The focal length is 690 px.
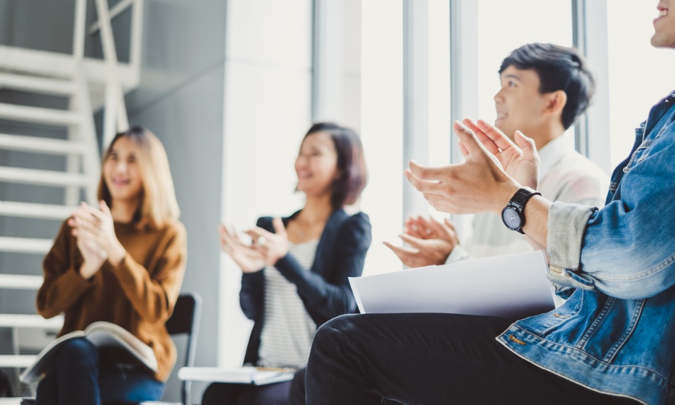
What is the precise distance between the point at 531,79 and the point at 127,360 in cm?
171

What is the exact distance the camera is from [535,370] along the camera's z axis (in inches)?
40.4

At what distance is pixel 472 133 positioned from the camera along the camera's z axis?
116cm

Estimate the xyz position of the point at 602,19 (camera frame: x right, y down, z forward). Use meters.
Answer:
(0.90, -0.62, 2.35)

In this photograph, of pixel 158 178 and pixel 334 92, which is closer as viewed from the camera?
pixel 158 178

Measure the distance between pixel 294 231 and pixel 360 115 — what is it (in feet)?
3.74

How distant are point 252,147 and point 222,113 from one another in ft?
0.82

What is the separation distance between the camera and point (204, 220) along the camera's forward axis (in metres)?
3.99

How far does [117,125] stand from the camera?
4922 millimetres

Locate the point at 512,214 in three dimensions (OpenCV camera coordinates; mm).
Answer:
(271, 18, 1067)

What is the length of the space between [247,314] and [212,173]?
1.39 meters

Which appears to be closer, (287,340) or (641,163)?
(641,163)

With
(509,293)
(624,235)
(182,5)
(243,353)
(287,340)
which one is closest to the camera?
(624,235)

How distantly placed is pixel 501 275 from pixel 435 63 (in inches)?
83.1

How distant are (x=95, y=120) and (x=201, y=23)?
6.45ft

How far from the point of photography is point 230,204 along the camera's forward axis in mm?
3791

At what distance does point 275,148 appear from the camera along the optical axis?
3.93m

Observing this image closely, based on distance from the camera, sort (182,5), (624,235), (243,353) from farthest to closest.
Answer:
(182,5)
(243,353)
(624,235)

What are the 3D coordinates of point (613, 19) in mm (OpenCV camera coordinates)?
(934, -619, 2328)

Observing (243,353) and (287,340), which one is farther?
(243,353)

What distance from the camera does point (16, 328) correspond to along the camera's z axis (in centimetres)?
493

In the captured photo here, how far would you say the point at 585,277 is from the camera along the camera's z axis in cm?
99

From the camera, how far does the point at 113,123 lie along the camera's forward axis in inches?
185
